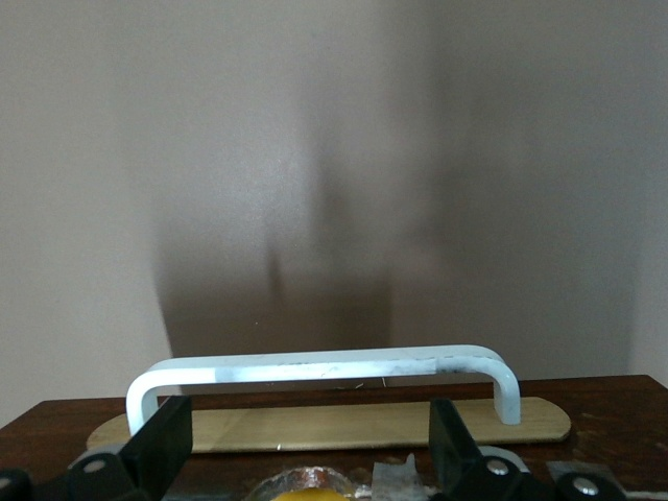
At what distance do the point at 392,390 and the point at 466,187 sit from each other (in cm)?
14.8

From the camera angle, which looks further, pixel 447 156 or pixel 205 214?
pixel 205 214

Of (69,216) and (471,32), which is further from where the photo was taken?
(69,216)

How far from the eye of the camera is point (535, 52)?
25.4cm

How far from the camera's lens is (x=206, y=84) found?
272mm

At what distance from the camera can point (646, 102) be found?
0.258 meters

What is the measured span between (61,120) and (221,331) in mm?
192

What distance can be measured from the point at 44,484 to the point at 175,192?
218 mm

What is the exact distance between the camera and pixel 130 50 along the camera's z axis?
0.884 ft

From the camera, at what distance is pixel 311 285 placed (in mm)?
306

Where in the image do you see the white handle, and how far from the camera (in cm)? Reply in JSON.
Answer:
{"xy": [323, 366], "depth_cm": 16.7}

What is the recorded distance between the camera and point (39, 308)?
326 mm

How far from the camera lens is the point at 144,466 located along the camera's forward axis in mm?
116

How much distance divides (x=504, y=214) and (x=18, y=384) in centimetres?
42.2

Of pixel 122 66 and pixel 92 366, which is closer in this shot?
pixel 122 66

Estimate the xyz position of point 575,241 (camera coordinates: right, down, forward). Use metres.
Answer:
(0.169, -0.010, 0.285)

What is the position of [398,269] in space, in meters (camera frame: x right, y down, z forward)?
(0.045, 0.011, 0.299)

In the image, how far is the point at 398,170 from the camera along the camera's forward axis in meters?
0.280
